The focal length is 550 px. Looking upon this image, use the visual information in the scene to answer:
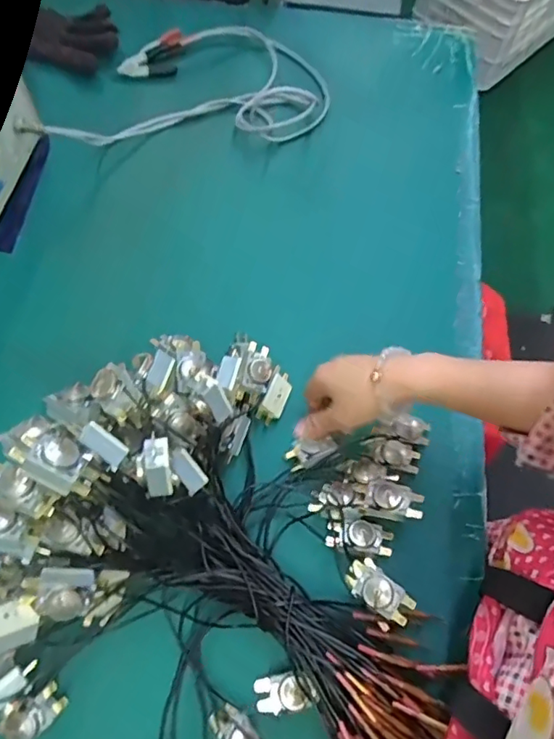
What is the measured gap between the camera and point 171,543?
477 mm

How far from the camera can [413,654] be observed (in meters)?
0.461

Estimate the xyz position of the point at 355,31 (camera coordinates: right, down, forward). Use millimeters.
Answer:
(109, -469, 761)

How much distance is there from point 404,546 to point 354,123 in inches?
21.01

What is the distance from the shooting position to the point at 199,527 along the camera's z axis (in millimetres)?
479

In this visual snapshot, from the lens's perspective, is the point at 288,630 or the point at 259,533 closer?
the point at 288,630

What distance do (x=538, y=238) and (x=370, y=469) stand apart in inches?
67.70

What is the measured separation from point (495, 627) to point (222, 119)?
0.617m

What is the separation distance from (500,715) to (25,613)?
333 mm

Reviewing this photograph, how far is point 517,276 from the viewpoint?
6.667 ft

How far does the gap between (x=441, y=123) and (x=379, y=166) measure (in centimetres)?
9.7

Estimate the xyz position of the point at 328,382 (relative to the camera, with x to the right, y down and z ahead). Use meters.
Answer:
(0.046, 0.011, 0.483)

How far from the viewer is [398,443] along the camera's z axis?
0.531 meters

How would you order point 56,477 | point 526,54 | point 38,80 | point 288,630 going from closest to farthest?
1. point 56,477
2. point 288,630
3. point 38,80
4. point 526,54

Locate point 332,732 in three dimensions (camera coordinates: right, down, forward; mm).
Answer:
(43, 284, 428)

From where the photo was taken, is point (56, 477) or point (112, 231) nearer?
point (56, 477)

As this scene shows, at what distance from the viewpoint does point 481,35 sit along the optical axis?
153.7cm

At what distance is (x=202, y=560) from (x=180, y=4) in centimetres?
76.3

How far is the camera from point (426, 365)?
0.424 meters

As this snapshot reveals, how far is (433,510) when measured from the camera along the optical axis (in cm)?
52.6

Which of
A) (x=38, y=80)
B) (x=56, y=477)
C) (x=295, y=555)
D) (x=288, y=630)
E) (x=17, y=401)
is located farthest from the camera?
(x=38, y=80)

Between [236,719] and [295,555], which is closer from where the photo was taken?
[236,719]

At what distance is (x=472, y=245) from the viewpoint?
2.048 ft
